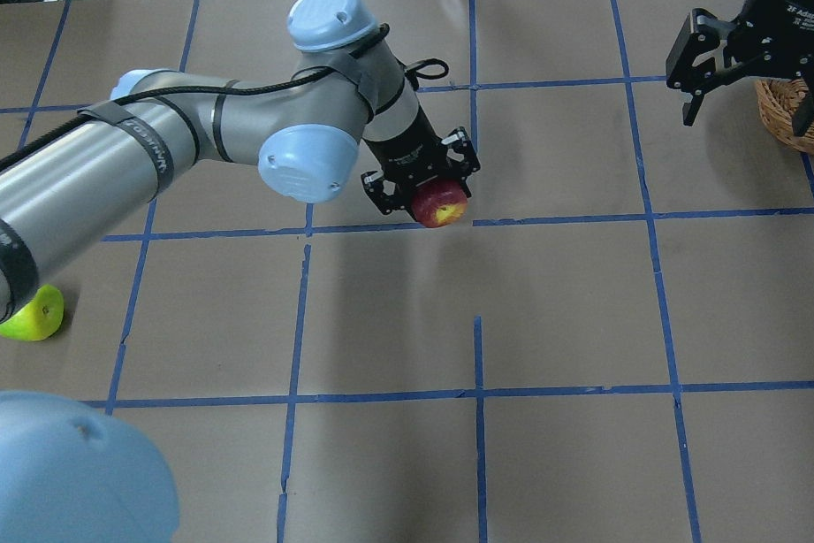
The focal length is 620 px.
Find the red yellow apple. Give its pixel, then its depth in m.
(439, 202), 0.773 m
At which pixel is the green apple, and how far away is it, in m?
(41, 318), 0.807 m
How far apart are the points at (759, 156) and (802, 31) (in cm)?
54.0
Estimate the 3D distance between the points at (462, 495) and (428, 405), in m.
0.113
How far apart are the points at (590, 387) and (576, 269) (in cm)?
15.9
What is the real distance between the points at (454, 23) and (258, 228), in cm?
47.0
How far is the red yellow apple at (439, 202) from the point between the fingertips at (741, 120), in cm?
36.5
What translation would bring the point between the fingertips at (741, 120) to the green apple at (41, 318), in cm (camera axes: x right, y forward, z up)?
-79.3, 27.1, -20.9
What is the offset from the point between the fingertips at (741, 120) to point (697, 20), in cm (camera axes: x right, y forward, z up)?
-6.8, -7.9, 6.0
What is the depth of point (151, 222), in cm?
91.1
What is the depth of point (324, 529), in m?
0.729
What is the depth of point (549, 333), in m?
0.811
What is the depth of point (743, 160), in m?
0.902
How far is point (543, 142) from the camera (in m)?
0.936
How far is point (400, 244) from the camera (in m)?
0.873
